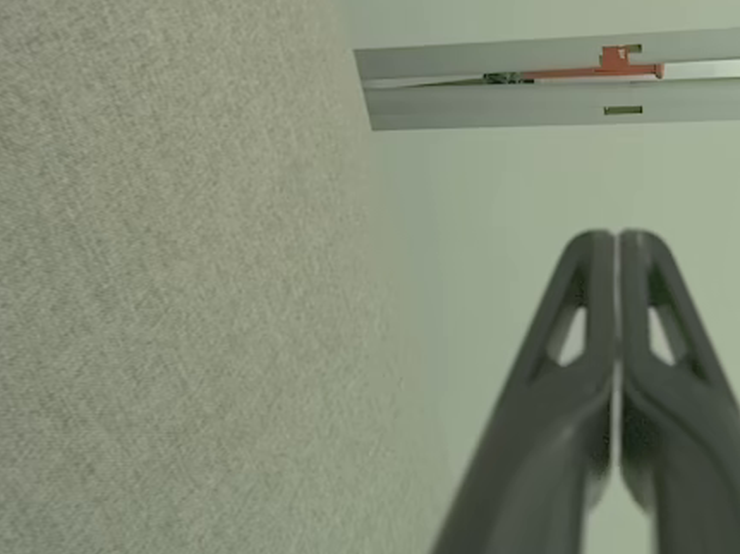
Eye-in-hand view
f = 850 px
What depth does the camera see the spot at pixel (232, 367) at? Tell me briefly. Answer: Close to 299 millimetres.
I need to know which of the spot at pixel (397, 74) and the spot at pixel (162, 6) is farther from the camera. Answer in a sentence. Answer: The spot at pixel (397, 74) is further.
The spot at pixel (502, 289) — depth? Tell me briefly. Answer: Estimated at 863 millimetres.
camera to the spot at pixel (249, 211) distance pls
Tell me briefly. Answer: 311 millimetres, roughly.
